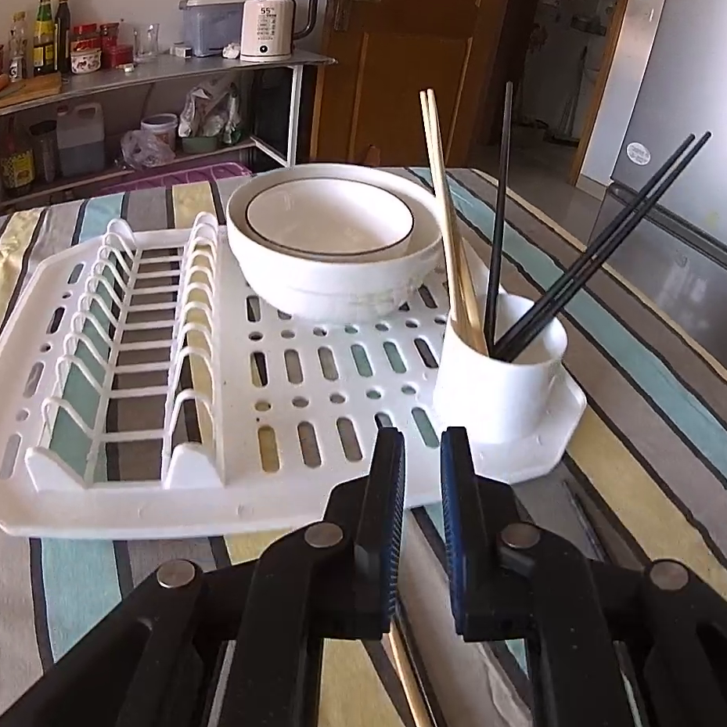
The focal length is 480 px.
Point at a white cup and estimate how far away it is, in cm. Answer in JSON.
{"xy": [495, 399], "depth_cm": 25.1}
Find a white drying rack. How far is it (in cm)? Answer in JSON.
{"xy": [148, 399], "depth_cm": 25.4}
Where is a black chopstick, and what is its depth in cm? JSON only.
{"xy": [530, 325], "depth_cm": 27.7}
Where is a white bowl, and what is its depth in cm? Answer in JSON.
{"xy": [339, 289], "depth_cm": 28.1}
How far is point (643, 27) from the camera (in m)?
2.204
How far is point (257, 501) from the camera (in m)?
0.212
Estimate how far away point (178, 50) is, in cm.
119.3
